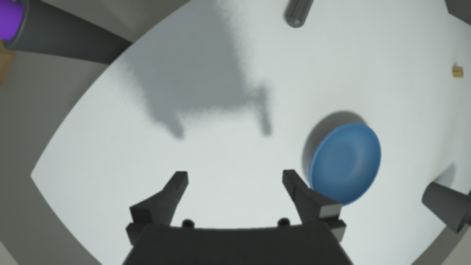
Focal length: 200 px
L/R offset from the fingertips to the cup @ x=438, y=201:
34.3 cm right.
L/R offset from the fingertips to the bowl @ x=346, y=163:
12.7 cm right.
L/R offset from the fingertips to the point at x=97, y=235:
20.2 cm left.
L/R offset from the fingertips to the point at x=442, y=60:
35.3 cm right.
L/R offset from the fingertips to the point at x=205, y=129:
2.8 cm left.
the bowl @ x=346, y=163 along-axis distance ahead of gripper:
6.2 cm.
